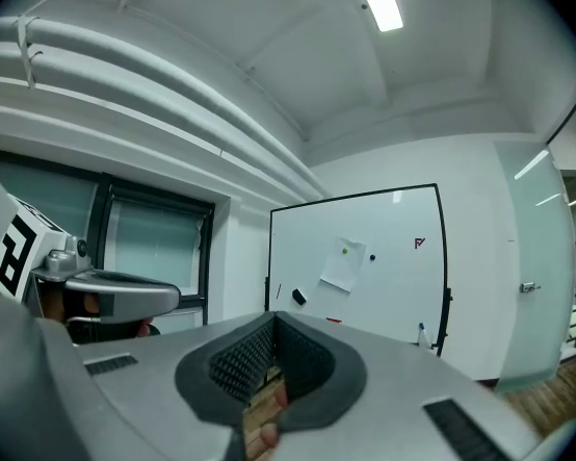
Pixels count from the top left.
### quick check: the paper @ 341,267 or the surface at 230,310 closer to cam?
A. the surface at 230,310
B. the paper @ 341,267
B

### Q: distance between the surface at 373,247 and the paper @ 341,267?
A. 47.1 cm
B. 11.7 cm
C. 94.7 cm
D. 23.4 cm
D

### Of the two, the surface at 298,160 and the surface at 408,239, which is closest to the camera?
A. the surface at 298,160
B. the surface at 408,239
B

